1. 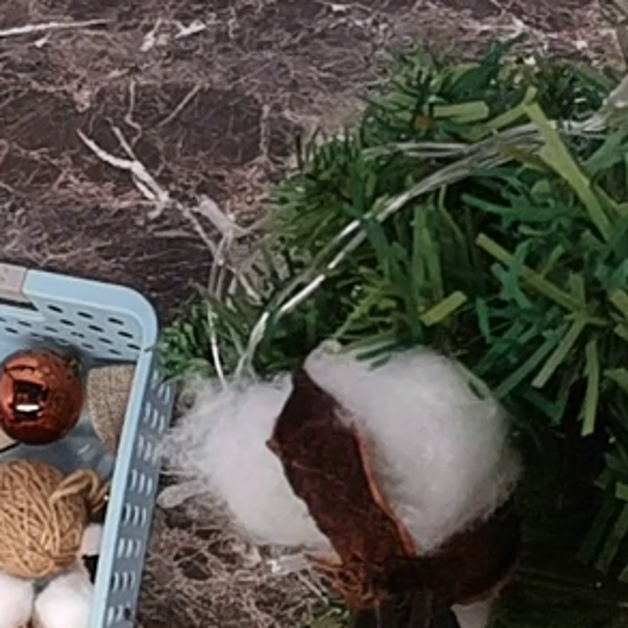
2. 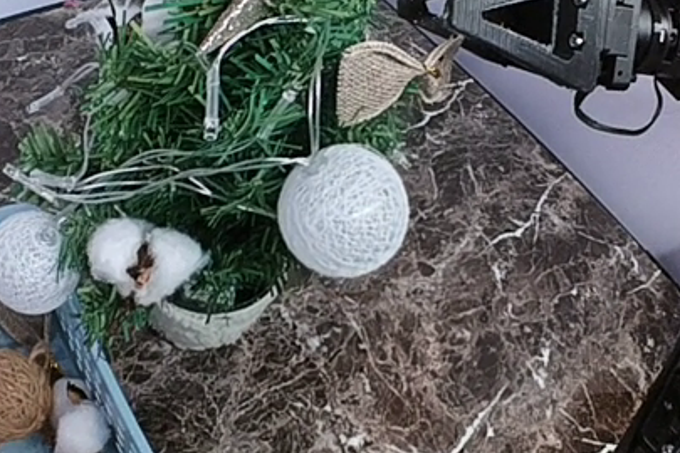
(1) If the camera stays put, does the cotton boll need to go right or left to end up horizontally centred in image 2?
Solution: Right
